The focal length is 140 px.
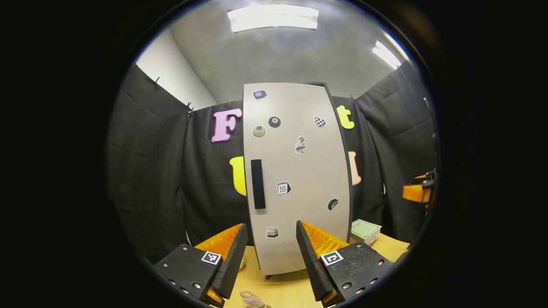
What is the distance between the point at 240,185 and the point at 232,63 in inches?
98.08

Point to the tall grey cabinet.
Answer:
(298, 172)

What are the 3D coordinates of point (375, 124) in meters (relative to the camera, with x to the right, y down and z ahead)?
(1.020, -0.336, 1.096)

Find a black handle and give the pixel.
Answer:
(257, 184)

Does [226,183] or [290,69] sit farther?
[290,69]

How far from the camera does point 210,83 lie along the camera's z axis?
244.0cm

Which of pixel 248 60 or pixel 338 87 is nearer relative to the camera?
pixel 248 60

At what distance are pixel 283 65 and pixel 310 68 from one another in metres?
0.519

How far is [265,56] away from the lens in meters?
1.877

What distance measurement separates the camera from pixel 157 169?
2.680ft

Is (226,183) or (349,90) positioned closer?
(226,183)

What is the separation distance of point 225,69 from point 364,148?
107.93 inches

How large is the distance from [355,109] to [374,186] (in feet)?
2.893

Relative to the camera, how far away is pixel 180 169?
1062 millimetres

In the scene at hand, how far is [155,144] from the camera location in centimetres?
84.5

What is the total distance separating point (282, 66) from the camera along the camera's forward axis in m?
2.104

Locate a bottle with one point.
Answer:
(250, 299)

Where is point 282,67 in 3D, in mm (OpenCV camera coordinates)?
(174, -1856, 2137)

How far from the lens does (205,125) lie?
3.810 ft

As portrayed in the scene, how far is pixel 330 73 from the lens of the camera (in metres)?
2.146
